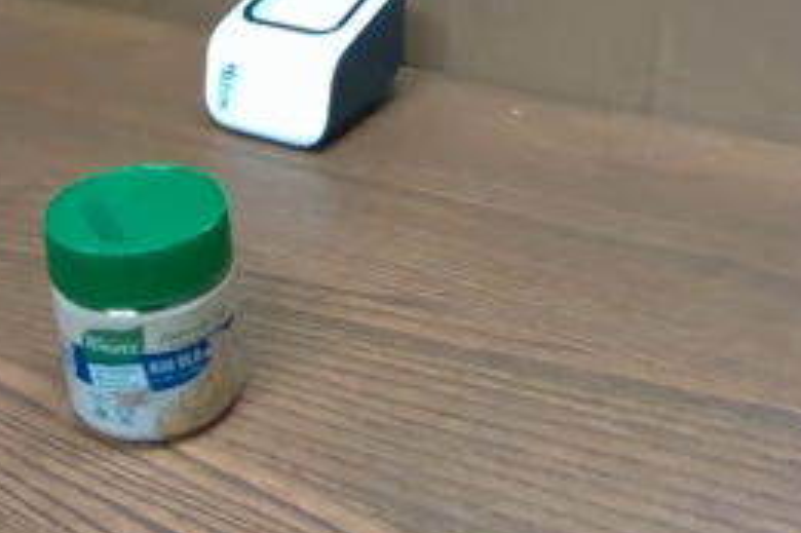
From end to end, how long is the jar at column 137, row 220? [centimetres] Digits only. 10.0
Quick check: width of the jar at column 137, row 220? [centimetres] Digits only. 6.2
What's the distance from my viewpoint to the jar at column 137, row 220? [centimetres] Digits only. 35.5
